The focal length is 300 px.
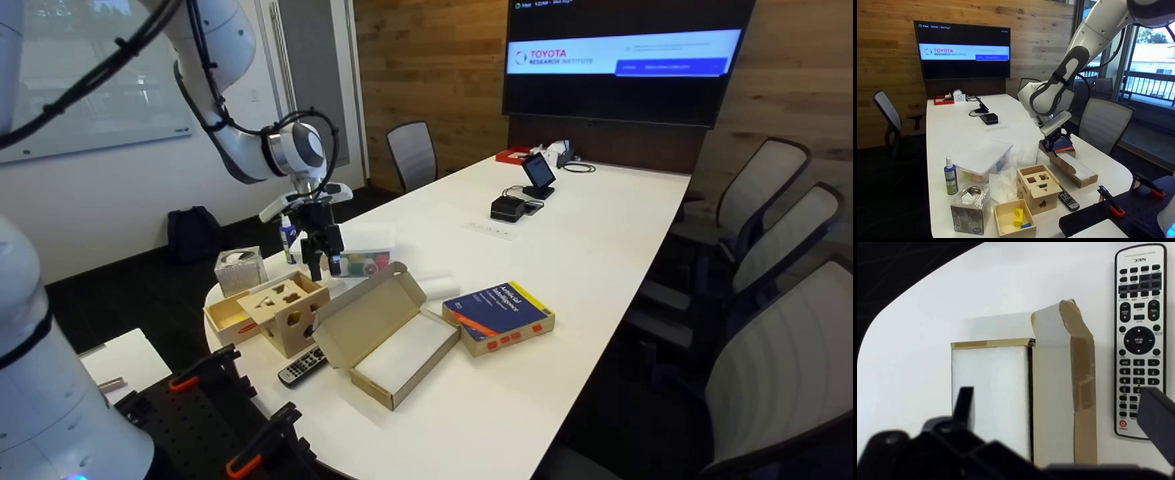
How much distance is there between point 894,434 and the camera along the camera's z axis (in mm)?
105

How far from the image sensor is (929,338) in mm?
484

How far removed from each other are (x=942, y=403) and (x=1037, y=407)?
0.19 metres

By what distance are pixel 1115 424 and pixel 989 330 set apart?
8.14 inches

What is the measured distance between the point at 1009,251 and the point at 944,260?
1126 millimetres

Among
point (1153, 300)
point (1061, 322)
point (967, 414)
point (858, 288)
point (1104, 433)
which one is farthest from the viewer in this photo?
point (858, 288)

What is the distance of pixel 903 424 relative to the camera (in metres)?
0.52

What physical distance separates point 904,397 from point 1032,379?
0.852 feet

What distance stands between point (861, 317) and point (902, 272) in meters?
0.41

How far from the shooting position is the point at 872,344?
54.7 centimetres

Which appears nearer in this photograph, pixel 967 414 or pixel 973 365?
pixel 967 414

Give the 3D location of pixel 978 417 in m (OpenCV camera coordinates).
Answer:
(-0.049, 0.073, 0.392)

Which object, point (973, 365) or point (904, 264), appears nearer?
point (973, 365)

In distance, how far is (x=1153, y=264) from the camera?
316 millimetres

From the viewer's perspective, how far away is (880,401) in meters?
0.54

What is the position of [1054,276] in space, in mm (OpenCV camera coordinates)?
(48, -106, 386)

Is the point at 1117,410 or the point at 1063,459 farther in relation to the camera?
the point at 1117,410

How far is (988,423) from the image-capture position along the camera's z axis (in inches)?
15.17

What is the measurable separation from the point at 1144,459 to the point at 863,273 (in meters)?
1.80

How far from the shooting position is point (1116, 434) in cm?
35.9

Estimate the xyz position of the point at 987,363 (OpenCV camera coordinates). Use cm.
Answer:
(-3.7, 0.3, 38.6)

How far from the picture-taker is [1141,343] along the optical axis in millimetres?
327

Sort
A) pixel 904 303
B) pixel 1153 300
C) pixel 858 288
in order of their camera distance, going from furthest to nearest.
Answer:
pixel 858 288, pixel 904 303, pixel 1153 300
